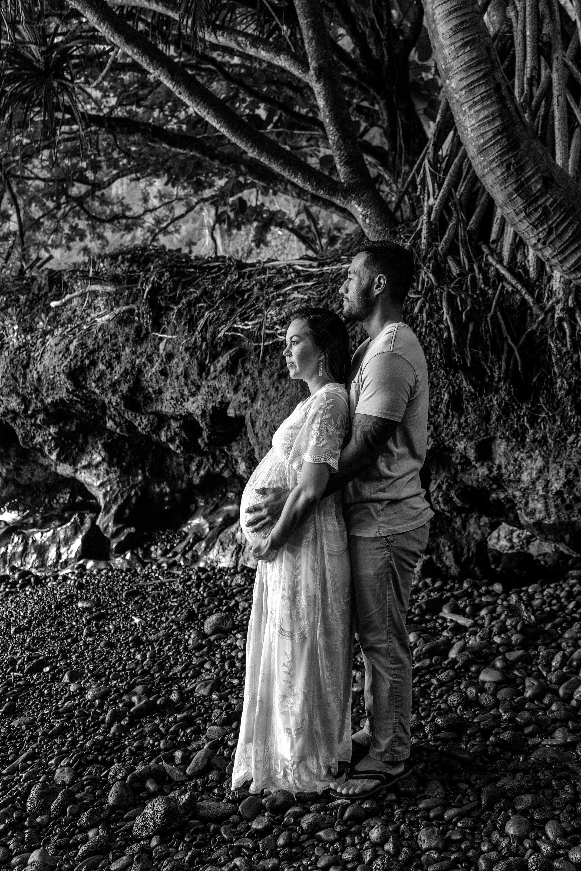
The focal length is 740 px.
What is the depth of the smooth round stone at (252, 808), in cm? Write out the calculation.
Edges: (260, 798), (242, 816)
Real size ~ 9.7 cm
Apparent size = sqrt((260 - 242)**2 + (816 - 798)**2) = 25 px
Distance from the camera = focal length * real size / apparent size = 740 * 9.7 / 25 = 287.1 cm
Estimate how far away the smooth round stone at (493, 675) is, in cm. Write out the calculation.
Edges: (478, 677), (504, 677)
Real size ~ 12.3 cm
Apparent size = 504 - 478 = 26 px
Distance from the camera = focal length * real size / apparent size = 740 * 12.3 / 26 = 350.1 cm
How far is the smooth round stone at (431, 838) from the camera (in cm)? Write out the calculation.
Edges: (417, 839), (444, 839)
Real size ~ 8.9 cm
Apparent size = 444 - 417 = 27 px
Distance from the camera = focal length * real size / apparent size = 740 * 8.9 / 27 = 243.9 cm
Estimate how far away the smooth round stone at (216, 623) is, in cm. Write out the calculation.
Edges: (203, 624), (233, 624)
Real size ~ 18.7 cm
Apparent size = 233 - 203 = 30 px
Distance from the camera = focal length * real size / apparent size = 740 * 18.7 / 30 = 461.3 cm
